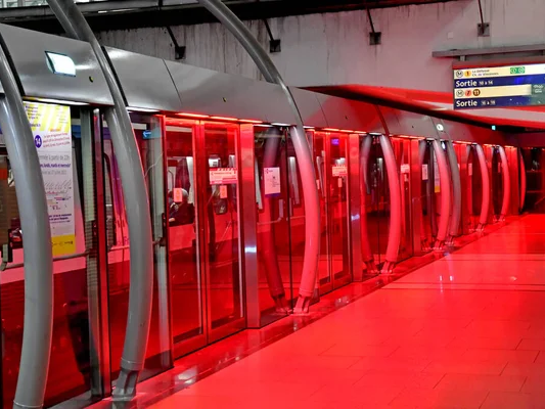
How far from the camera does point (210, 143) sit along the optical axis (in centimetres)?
798

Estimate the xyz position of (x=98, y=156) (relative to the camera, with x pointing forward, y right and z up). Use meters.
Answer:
(5.98, -1.19, 0.32)

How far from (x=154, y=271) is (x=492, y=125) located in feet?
62.6

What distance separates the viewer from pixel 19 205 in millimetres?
4824

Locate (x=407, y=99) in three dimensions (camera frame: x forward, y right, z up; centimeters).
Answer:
(1403, 215, 167)

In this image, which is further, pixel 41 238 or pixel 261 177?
pixel 261 177

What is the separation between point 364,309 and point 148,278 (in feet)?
13.2

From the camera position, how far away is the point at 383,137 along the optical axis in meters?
12.7

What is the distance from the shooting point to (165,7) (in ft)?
35.4

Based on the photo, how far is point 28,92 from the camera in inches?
198

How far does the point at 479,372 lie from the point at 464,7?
5493 mm

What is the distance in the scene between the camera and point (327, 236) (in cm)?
1135

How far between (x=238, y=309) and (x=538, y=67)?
4.83 metres

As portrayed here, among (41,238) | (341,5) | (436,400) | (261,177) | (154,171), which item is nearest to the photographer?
(41,238)

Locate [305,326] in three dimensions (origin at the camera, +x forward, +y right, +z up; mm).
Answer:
(8636, 321, -1200)

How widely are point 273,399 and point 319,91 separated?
693 cm

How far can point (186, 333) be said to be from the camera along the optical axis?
7.71 metres

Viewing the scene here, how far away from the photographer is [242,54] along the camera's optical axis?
37.2 feet

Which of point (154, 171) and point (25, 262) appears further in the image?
point (154, 171)

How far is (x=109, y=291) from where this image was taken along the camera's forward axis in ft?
21.2

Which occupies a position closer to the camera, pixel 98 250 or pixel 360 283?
pixel 98 250

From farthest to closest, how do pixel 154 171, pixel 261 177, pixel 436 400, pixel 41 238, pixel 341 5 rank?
pixel 341 5
pixel 261 177
pixel 154 171
pixel 436 400
pixel 41 238

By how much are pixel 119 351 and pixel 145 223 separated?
127 cm
